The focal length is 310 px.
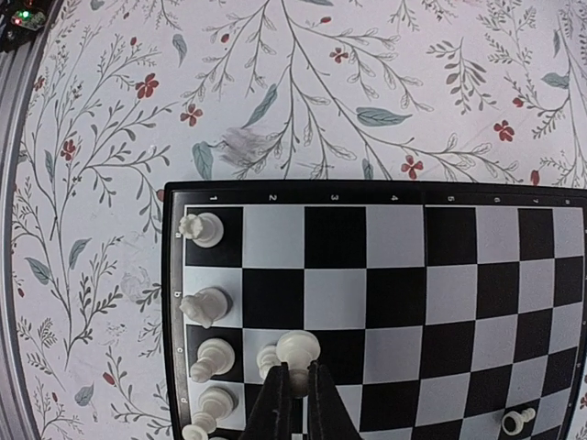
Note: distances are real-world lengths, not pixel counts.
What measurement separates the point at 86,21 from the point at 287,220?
262 mm

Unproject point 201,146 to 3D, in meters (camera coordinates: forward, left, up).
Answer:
(0.182, 0.057, 0.044)

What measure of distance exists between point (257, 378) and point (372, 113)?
0.166m

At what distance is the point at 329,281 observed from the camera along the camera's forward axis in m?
0.154

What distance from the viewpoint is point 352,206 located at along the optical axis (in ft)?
0.519

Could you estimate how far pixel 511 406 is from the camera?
0.460ft

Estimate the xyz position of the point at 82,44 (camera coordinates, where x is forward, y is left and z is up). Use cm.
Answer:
(19.8, 18.4, 15.0)

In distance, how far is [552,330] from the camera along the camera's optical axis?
144 millimetres

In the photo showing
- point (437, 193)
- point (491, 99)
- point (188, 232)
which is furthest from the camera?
point (491, 99)

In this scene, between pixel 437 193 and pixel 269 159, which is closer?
pixel 437 193

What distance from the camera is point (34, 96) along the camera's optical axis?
0.641ft

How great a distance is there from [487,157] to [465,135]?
2.1 centimetres

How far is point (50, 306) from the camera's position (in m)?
0.176

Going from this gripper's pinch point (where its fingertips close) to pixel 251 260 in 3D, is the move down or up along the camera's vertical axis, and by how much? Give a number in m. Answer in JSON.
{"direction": "up", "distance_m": 0.031}

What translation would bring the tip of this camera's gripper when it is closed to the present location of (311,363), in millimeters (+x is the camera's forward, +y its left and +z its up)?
(6, -4, 2)

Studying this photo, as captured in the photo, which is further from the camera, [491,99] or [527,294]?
[491,99]

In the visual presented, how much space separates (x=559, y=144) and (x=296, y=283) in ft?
0.714

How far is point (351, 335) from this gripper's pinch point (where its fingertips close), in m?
0.064

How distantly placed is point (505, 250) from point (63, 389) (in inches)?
12.57

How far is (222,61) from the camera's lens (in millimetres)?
188

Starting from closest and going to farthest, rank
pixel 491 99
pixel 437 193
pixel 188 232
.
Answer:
pixel 188 232
pixel 437 193
pixel 491 99

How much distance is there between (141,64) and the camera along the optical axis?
0.191 m

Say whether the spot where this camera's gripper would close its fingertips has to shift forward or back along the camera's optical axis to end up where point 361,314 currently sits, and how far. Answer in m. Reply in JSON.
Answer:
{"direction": "forward", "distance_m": 0.058}

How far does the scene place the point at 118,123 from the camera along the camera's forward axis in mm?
187

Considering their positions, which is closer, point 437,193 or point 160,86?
point 437,193

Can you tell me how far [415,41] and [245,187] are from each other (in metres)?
0.156

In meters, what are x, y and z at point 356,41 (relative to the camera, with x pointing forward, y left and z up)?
(0.186, -0.041, 0.119)
